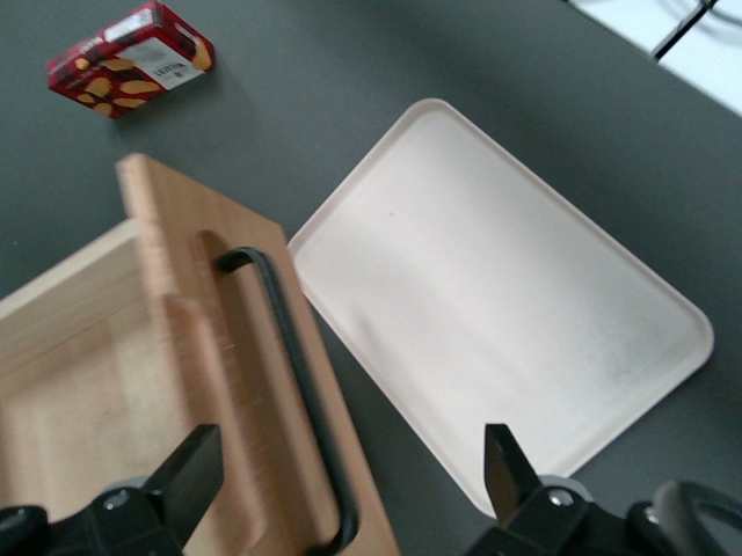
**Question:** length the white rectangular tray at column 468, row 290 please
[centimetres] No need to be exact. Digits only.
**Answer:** 39

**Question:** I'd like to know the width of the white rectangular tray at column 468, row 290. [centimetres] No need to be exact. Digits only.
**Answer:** 28

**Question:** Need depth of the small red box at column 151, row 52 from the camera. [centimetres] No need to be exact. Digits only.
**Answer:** 61

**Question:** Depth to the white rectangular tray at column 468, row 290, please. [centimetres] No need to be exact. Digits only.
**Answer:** 47

